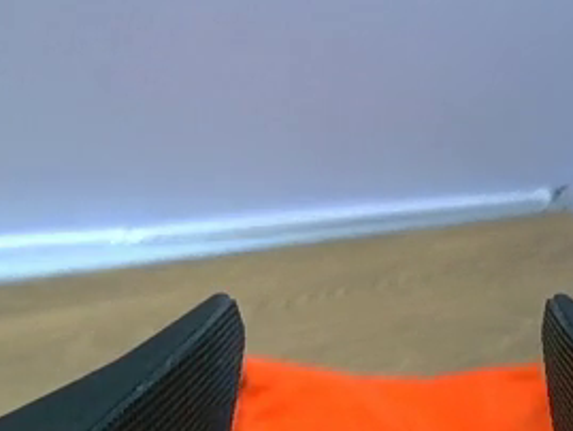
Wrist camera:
Query: closer one? pixel (43, 37) / pixel (248, 144)
Result: pixel (43, 37)
Query: what depth is pixel (137, 372) at
(Unit: centimeters) Round it.
Result: 11
Query: between pixel (463, 28) and pixel (75, 346) which is further from camera
Result: pixel (463, 28)
Query: Pixel (463, 28) from pixel (248, 144), distance (centimeters)? Round it.
Result: 21
